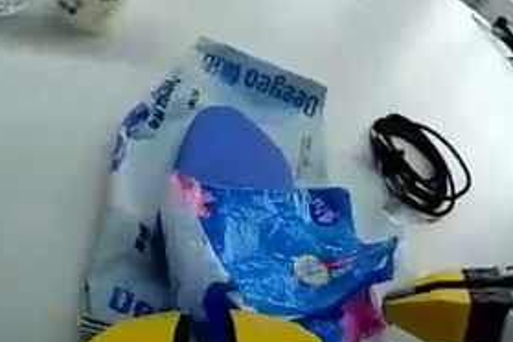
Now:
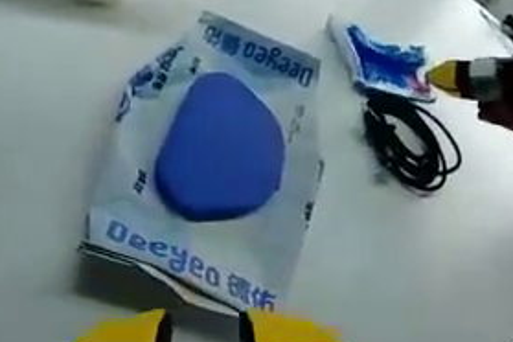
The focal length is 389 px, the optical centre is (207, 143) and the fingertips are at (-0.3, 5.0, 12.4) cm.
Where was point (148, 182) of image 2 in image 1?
[150, 238]
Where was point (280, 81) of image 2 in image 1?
[284, 111]
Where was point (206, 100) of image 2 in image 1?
[208, 137]
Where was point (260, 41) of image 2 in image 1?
[262, 68]
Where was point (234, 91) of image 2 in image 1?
[237, 125]
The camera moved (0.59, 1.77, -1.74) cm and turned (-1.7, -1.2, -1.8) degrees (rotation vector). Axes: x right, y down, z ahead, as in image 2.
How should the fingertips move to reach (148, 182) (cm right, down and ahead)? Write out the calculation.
Match in image 1: (150, 238)
Lens distortion: small
Corrected for the turn = (150, 238) rotated by (1.7, 1.2, 1.8) degrees = (156, 224)
Shift in y = 224 - 182 = 42 px
Pixels from centre = 224 - 143 = 81 px
Depth = (focal length * move down - pixels from centre * move ahead) / shift = (389 * 1.77 - 81 * (-1.74)) / 42 = (688.53 - (-140.94)) / 42 = 829.47 / 42 = 19.7 cm
Right of the camera = (x - centre x) * depth / focal length = (148 - 207) * 19.7 / 389 = -3.0 cm
Down from the camera = (y - centre y) * depth / focal length = (182 - 143) * 19.7 / 389 = 2.0 cm
Offset = (right, down, depth) - fingertips = (-3.0, 2.0, 19.7) - (-0.3, 5.0, 12.4) = (-2.7, -3.0, 7.3) cm
Between the fingers? no
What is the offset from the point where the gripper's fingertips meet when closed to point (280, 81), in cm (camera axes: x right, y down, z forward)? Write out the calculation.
Match in image 1: (284, 111)
Lens distortion: small
Corrected for the turn = (284, 111) rotated by (1.7, 1.2, 1.8) degrees = (294, 102)
Shift in y = 102 - 81 = 21 px
Pixels from centre = 102 - 143 = -41 px
Depth = (focal length * move down - pixels from centre * move ahead) / shift = (389 * 1.77 - (-41) * (-1.74)) / 21 = (688.53 - 71.34) / 21 = 617.19 / 21 = 29.4 cm
Right of the camera: about 5.7 cm
Down from the camera: about -4.7 cm
Offset = (right, down, depth) - fingertips = (5.7, -4.7, 29.4) - (-0.3, 5.0, 12.4) = (6.0, -9.7, 17.0) cm
Between the fingers? no
